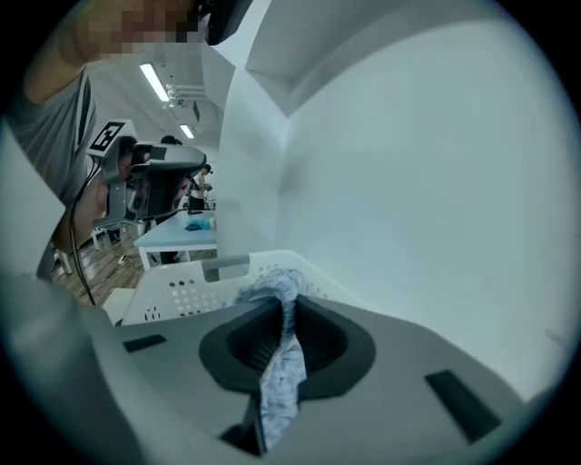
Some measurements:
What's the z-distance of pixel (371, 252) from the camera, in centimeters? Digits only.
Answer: 15.3
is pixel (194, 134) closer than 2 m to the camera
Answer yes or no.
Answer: no
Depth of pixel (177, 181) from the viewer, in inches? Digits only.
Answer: 6.4
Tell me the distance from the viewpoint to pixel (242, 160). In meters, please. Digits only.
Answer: 0.364
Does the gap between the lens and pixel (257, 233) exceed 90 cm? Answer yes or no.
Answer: no
